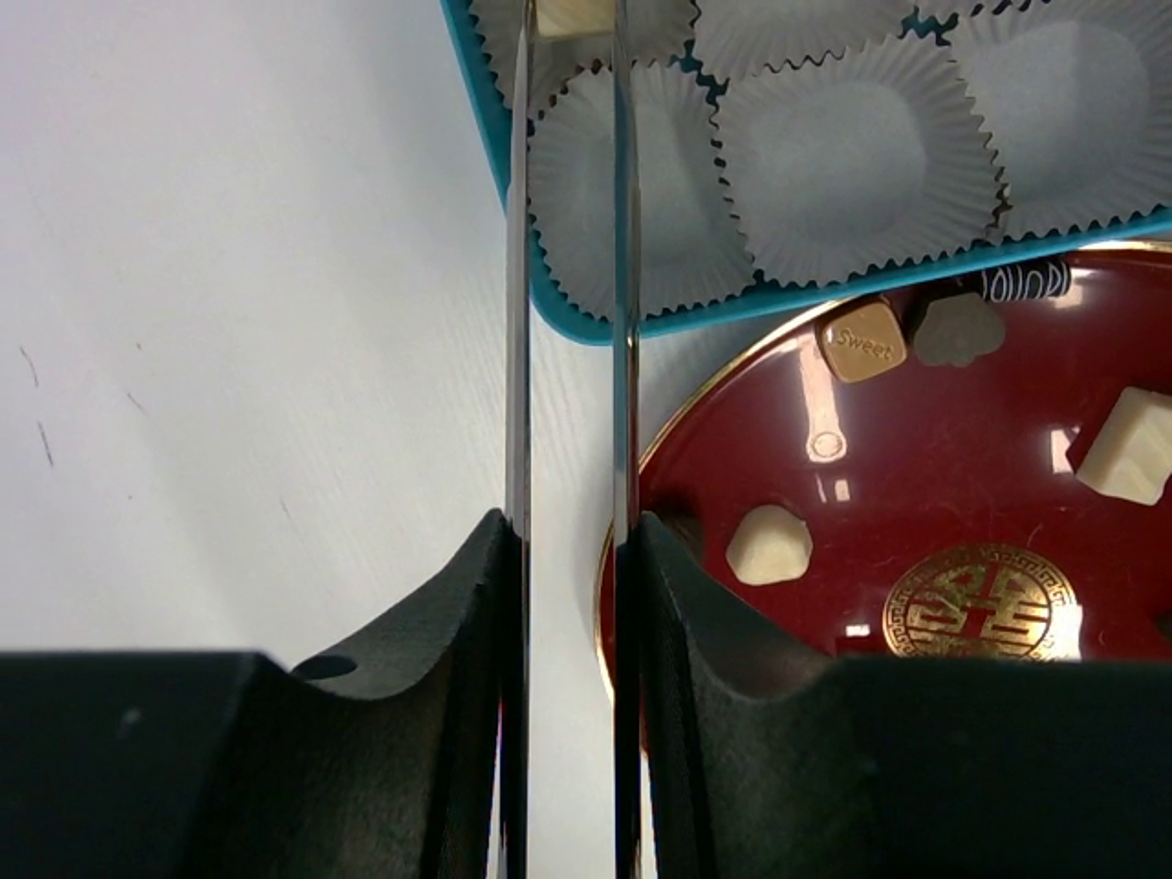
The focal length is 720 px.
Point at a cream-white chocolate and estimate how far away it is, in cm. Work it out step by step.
Location: (771, 548)
Opposite edges: (752, 585), (791, 513)
Apparent size = √((791 - 752)² + (585 - 513)²) = 82 px
Physical size ≈ 3.2 cm
Distance = focal length · physical size / apparent size = 720 · 3.2 / 82 = 28.1 cm
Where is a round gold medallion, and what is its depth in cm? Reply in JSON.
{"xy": [982, 599], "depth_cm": 28.1}
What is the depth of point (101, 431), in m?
0.339
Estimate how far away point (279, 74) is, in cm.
25.3
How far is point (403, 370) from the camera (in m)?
0.294
